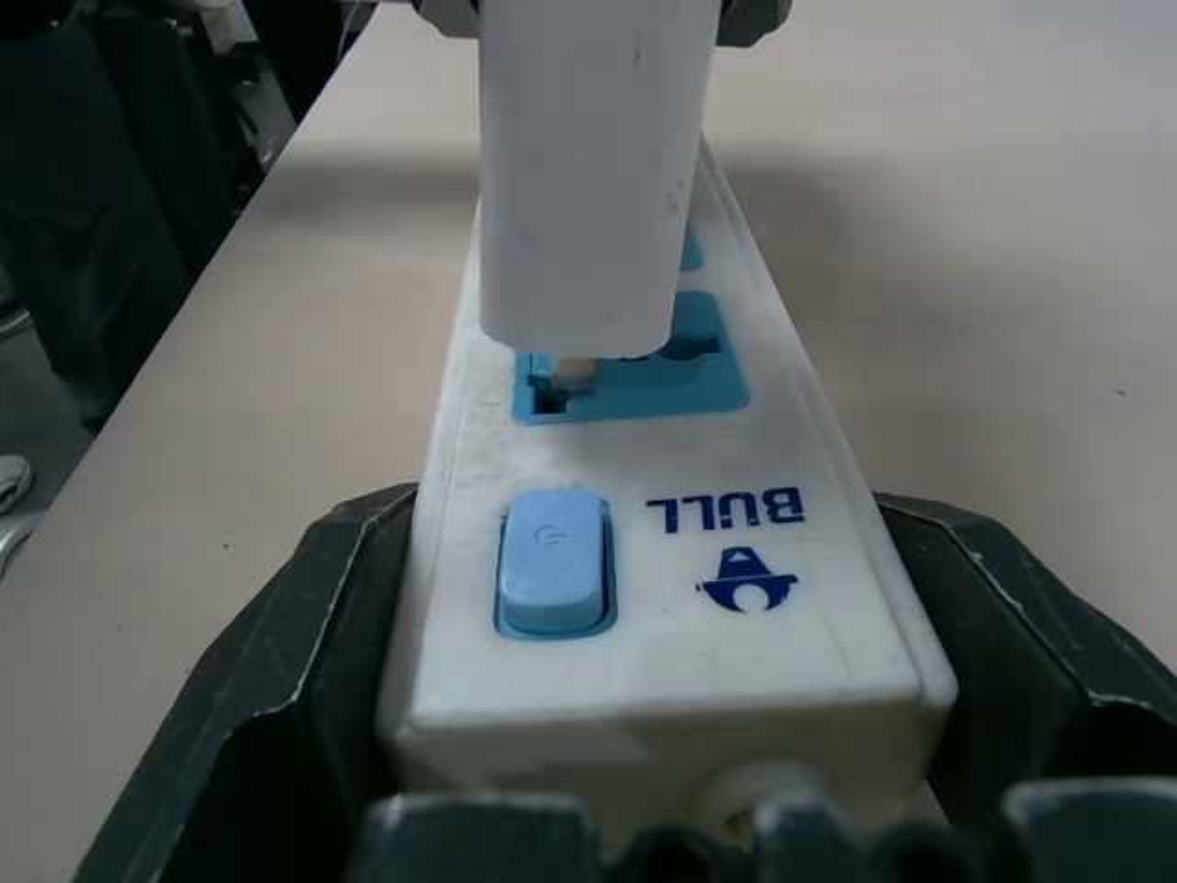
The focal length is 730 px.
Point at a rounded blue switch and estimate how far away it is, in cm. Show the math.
Location: (554, 534)
Edge pixels: (501, 562), (604, 562)
Span in the image = 604 - 501 = 103 px
Physical span ≈ 1.1 cm
Depth = focal length * physical span / span in the image = 730 * 1.1 / 103 = 7.8 cm
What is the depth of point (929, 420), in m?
0.140
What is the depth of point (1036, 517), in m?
0.121
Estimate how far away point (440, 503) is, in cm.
8.2
